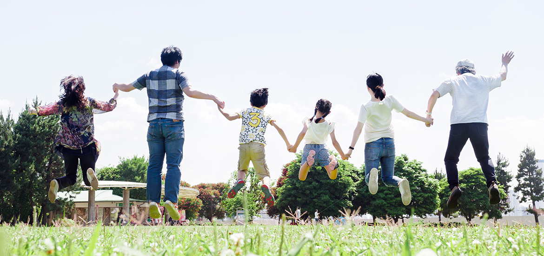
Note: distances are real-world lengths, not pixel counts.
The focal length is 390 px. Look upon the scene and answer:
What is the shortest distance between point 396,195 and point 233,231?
43.0 meters

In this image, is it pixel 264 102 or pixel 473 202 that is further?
pixel 473 202

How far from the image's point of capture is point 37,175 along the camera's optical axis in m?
29.8

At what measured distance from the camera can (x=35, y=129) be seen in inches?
1192

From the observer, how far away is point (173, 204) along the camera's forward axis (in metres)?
5.57

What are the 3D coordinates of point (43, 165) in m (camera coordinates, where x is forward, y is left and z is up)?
(29.86, 17.75, -2.94)

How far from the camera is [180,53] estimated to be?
635cm

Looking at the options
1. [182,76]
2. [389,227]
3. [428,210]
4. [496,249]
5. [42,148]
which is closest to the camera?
[496,249]

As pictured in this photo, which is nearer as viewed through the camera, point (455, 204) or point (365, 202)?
point (455, 204)

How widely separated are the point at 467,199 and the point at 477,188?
303cm

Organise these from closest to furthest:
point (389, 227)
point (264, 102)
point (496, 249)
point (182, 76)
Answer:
point (496, 249) < point (389, 227) < point (182, 76) < point (264, 102)

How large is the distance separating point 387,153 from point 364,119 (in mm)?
759

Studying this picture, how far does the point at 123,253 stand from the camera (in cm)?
134

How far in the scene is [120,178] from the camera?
69250 mm

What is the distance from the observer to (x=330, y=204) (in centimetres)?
4228

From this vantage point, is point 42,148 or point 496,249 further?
point 42,148

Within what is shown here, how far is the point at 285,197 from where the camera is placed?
4356cm

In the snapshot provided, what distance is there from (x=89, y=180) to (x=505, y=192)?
61072 mm

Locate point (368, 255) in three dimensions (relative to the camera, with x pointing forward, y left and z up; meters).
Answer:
(1.79, -0.45, -0.59)

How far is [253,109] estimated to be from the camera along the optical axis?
318 inches

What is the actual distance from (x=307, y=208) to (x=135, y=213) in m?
39.9

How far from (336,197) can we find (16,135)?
3098cm

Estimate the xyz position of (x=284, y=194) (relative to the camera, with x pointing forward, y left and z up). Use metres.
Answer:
(43.56, -1.39, -7.55)
